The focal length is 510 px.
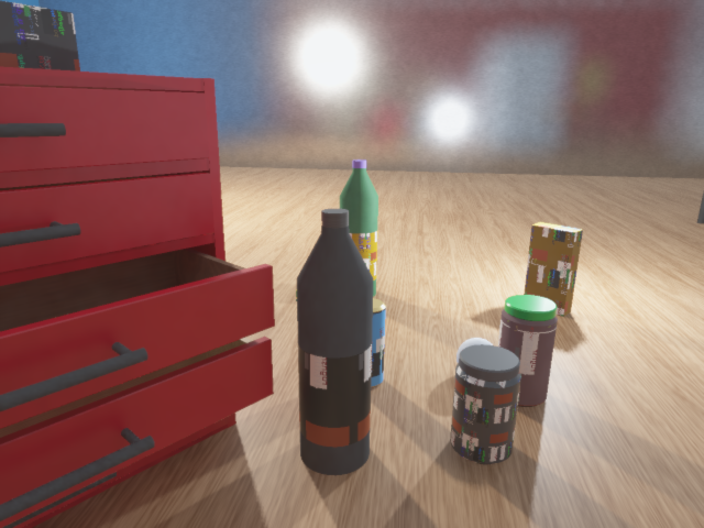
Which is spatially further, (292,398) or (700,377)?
(700,377)

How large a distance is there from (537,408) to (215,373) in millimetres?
482

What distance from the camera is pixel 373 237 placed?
44.94 inches

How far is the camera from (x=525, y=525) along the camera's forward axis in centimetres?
53.6

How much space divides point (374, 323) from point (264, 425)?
212 mm

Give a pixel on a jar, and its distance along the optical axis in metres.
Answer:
(485, 404), 0.597 metres

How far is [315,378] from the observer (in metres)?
0.574

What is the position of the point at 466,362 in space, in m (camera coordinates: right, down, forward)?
(0.137, 0.118, 0.607)

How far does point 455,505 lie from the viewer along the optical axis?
562 mm

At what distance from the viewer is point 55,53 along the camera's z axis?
48.1cm

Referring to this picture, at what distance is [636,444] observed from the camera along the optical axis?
667 mm

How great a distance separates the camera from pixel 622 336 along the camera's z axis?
39.08 inches

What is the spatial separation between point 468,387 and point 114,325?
0.393m

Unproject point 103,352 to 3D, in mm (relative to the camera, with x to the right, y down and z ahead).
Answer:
(-205, 73, 421)

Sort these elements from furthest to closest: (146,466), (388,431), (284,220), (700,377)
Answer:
(284,220), (700,377), (388,431), (146,466)

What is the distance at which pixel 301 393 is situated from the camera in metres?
0.598

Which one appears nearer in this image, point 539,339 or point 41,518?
point 41,518

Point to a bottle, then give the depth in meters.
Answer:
(334,351), 0.558 meters

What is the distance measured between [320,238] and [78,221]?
0.783 feet

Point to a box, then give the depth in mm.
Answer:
(553, 264), 1075 mm
